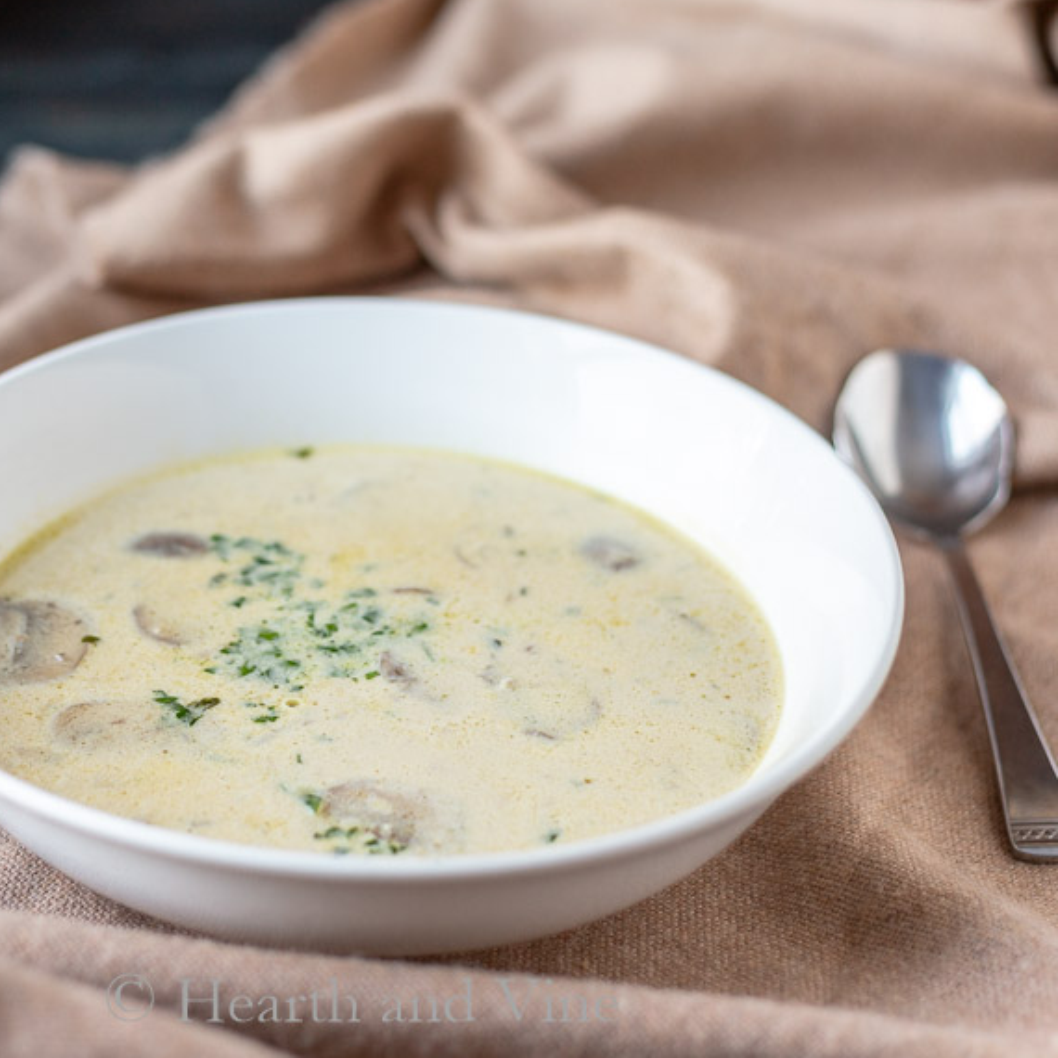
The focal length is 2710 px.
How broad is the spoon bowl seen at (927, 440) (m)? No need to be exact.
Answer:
0.04 m.
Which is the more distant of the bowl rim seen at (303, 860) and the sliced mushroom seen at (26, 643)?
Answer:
The sliced mushroom.
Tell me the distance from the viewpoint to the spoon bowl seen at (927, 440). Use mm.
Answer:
604 mm.
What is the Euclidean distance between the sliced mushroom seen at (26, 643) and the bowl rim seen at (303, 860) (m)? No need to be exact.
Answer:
0.11 m.
